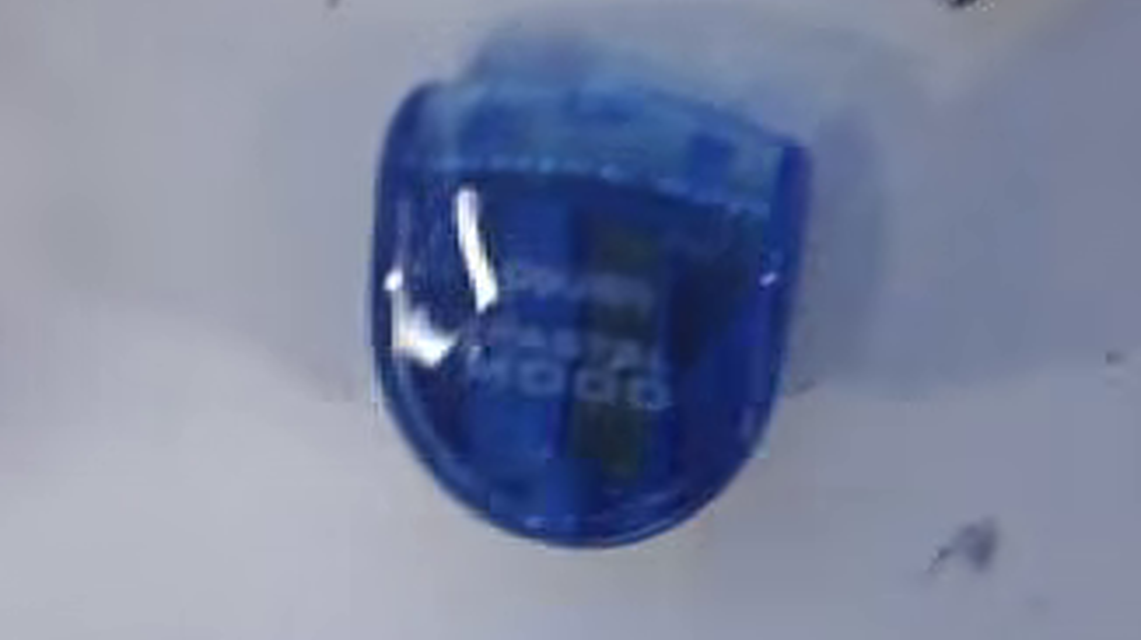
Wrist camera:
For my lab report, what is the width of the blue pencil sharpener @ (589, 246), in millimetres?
Around 36 mm across.
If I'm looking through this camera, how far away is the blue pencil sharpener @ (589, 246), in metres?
Its depth is about 0.142 m.
